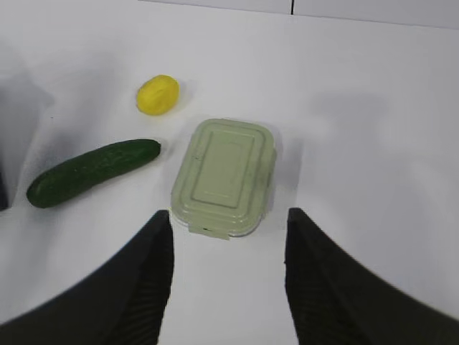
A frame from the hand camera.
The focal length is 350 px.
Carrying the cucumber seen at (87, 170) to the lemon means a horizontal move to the right in the frame.
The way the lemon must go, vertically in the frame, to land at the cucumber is down.
